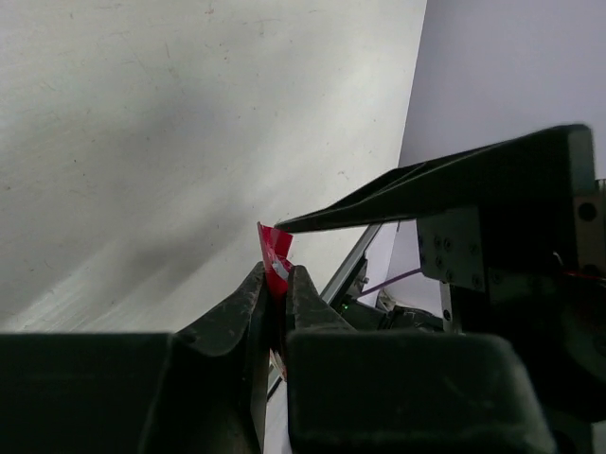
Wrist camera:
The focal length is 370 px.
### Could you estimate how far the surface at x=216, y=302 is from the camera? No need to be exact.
Close to 0.23 metres.

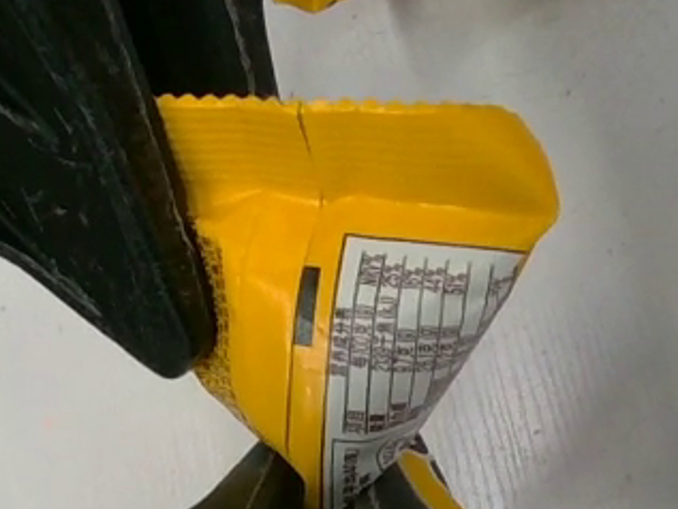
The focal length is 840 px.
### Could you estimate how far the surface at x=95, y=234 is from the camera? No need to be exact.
Close to 0.11 metres.

